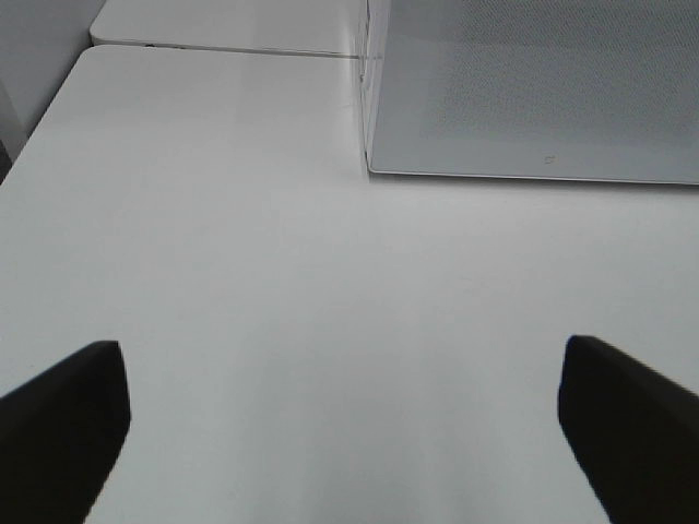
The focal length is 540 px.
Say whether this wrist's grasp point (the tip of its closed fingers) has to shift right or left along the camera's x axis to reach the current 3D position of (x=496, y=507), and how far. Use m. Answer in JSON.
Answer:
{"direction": "right", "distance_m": 0.090}

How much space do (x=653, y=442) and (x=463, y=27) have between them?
0.374 metres

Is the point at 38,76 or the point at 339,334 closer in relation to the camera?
the point at 339,334

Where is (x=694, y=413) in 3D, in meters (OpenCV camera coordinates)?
(0.055, 0.028, 0.086)

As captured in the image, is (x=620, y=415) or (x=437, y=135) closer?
(x=620, y=415)

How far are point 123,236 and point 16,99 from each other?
205mm

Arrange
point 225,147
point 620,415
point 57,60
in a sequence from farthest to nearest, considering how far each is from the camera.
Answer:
1. point 57,60
2. point 225,147
3. point 620,415

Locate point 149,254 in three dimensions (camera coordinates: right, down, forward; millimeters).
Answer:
(-165, 14, 451)

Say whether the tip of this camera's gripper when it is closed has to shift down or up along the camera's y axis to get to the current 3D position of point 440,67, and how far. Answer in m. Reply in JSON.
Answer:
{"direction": "up", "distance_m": 0.169}

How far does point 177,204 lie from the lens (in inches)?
19.39

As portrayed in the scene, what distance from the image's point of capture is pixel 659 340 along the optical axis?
0.412 metres

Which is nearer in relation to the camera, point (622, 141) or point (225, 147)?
point (622, 141)

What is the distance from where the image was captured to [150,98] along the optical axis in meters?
0.604

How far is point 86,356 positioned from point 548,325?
1.233 feet

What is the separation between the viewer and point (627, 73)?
438 millimetres

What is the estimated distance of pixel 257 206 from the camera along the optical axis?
1.625ft

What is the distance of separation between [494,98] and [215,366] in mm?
310

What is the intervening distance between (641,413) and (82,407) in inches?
3.92

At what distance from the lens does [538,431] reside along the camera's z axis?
0.358 meters

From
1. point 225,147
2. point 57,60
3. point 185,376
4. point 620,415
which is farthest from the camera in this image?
point 57,60

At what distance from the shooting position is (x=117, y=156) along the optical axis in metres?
0.536

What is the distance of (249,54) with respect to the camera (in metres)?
0.675

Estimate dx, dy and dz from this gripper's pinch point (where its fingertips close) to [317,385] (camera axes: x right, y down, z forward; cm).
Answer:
(-2.1, 7.2, 25.6)

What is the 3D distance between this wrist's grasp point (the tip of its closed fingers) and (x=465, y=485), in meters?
0.258

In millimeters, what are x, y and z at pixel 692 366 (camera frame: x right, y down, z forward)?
(253, 94, 398)

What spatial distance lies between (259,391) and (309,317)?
0.070m

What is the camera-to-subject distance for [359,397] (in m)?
0.372
